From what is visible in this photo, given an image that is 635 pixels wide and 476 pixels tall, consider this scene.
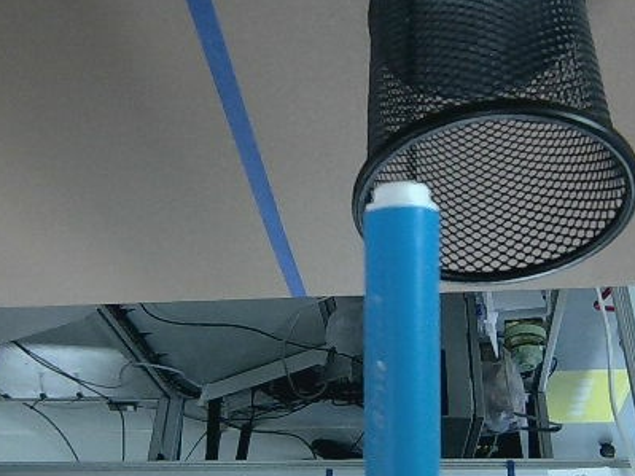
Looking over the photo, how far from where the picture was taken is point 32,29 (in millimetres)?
317

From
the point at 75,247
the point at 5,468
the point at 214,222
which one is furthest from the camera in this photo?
the point at 5,468

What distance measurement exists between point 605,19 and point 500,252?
10.4 centimetres

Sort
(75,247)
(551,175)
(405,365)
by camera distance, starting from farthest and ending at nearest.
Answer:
(75,247)
(551,175)
(405,365)

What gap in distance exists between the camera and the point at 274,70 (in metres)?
0.328

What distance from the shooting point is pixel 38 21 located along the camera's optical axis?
31.3 cm

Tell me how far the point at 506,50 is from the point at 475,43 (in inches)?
0.41

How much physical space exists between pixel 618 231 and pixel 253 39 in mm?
166

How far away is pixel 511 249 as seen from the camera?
0.280m

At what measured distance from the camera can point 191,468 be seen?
3.411 ft

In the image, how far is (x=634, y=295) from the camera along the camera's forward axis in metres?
1.102

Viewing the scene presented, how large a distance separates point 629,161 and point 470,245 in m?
0.081

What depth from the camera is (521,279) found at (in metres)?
0.277

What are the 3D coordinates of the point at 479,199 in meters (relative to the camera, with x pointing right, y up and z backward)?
(0.065, 0.015, -0.293)

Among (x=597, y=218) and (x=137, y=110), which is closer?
(x=597, y=218)

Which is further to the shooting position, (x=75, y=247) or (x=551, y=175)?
(x=75, y=247)

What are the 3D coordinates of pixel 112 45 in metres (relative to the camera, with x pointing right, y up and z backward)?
(-0.088, 0.082, -0.322)

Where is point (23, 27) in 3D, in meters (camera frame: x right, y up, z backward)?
(-0.124, 0.088, -0.316)

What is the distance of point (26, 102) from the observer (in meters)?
0.352

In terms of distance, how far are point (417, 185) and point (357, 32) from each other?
0.630 ft

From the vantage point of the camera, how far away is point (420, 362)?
12.8 centimetres

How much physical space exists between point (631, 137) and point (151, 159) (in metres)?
0.236

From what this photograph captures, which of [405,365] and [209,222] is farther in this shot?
[209,222]
